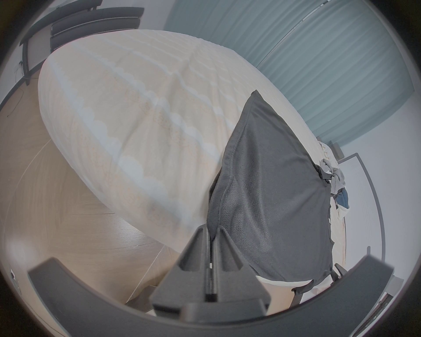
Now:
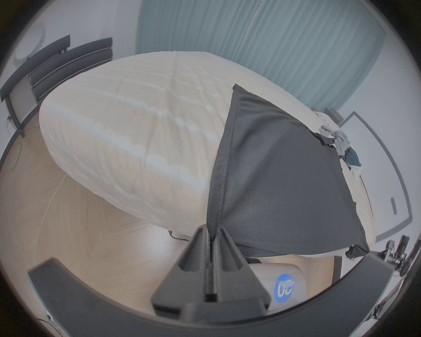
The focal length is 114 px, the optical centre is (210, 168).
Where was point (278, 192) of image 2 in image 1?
[265, 232]
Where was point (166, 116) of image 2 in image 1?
[161, 107]
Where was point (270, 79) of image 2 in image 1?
[286, 96]
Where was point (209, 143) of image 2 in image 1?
[203, 157]
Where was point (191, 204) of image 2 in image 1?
[162, 228]
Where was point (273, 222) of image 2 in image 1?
[249, 265]
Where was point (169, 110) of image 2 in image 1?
[168, 100]
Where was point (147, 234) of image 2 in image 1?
[119, 221]
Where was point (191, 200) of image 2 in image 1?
[162, 224]
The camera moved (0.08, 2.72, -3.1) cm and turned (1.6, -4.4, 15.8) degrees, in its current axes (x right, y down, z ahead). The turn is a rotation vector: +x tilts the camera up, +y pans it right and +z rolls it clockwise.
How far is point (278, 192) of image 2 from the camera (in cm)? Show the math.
Match in image 1: (265, 232)
Lens distortion: too large to triangulate
Depth ≈ 14.5 cm
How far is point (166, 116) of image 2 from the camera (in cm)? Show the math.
Match in image 1: (161, 107)
Lens distortion: too large to triangulate
Depth ≈ 15.8 cm
